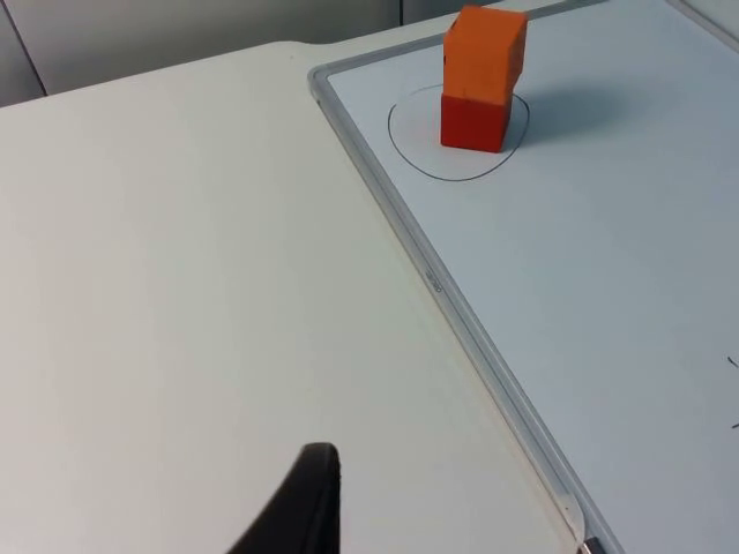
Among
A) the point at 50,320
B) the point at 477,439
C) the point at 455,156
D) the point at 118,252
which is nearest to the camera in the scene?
the point at 477,439

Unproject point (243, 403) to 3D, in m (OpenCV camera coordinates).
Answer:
(-0.083, 0.072, 0.451)

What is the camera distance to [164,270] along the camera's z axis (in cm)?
53.2

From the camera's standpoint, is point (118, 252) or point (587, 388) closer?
point (587, 388)

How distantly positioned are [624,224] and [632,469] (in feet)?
0.65

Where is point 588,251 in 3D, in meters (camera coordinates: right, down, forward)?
(0.155, -0.028, 0.512)

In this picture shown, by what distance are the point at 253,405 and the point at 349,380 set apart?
0.06m

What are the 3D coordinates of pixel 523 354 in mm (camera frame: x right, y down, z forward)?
(97, 42, 458)

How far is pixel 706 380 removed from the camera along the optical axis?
43.8cm

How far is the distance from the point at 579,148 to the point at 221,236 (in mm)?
299

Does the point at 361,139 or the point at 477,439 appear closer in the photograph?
the point at 477,439

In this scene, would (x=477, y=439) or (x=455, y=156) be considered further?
(x=455, y=156)

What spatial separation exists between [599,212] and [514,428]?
0.20 metres

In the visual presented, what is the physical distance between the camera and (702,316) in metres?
0.47

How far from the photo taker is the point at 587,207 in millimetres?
541

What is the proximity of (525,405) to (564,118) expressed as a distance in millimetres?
292

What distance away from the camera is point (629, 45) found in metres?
0.68

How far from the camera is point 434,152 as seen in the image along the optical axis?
593mm

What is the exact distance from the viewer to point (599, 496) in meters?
0.39

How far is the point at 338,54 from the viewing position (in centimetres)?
71.5

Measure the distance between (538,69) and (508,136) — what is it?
106 mm

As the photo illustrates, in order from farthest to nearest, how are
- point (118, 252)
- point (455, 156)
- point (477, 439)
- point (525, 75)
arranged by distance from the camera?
point (525, 75) > point (455, 156) > point (118, 252) > point (477, 439)

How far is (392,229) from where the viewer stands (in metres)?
0.54
